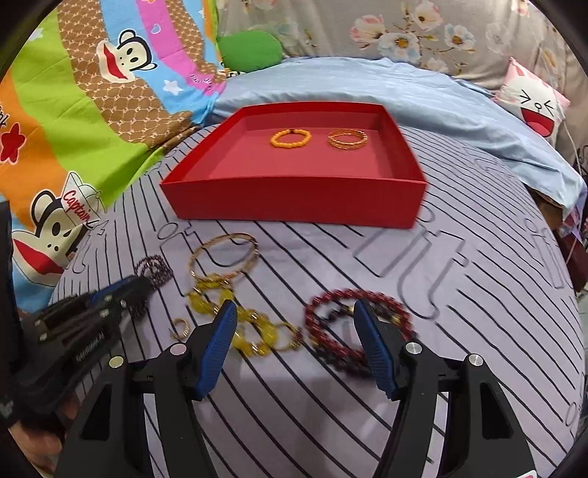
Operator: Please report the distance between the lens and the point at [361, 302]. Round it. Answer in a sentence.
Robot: Relative to the camera, the point at [361, 302] sits at a depth of 11 centimeters.
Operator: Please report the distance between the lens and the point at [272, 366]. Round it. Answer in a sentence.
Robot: Relative to the camera, the point at [272, 366] sits at a depth of 13 centimeters.
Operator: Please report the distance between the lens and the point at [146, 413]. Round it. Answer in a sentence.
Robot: Relative to the camera, the point at [146, 413] sits at a depth of 10 centimeters.
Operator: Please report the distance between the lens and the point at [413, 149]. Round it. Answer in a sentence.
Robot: Relative to the camera, the point at [413, 149] sits at a depth of 28 centimeters.
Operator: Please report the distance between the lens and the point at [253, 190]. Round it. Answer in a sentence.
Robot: Relative to the camera, the point at [253, 190] sits at a depth of 18 centimeters.
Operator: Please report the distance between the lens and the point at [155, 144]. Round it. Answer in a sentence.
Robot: Relative to the camera, the point at [155, 144] sits at a depth of 37 centimeters.
